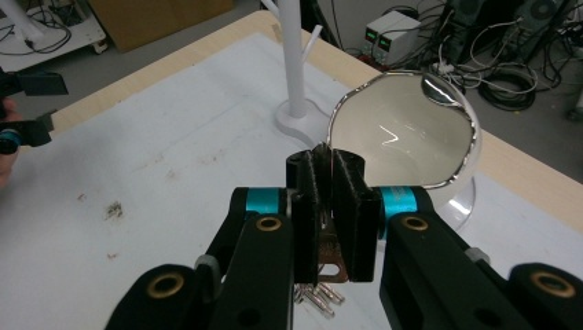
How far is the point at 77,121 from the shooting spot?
1.519 feet

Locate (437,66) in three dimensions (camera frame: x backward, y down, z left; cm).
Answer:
(-139.3, -45.9, -68.7)

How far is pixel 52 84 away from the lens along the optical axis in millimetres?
334

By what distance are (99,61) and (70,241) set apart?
5.752ft

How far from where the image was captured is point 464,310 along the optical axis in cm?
4.7

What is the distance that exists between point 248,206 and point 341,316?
22.3 centimetres

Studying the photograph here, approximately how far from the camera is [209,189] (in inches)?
13.81

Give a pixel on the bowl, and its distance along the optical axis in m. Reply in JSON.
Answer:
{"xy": [402, 131], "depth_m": 0.321}

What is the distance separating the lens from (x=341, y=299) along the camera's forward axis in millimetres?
265

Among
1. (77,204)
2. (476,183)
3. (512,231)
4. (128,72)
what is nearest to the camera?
(512,231)

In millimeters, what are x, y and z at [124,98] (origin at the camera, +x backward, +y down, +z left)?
(-488, -109, 274)

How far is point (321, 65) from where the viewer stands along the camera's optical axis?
487 millimetres

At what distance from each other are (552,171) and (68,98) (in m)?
1.90

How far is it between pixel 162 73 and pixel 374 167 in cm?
40.5

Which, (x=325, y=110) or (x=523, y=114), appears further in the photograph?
(x=523, y=114)

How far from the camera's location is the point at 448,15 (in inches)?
52.77

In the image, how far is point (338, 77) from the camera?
469 millimetres

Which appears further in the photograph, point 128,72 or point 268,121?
point 128,72
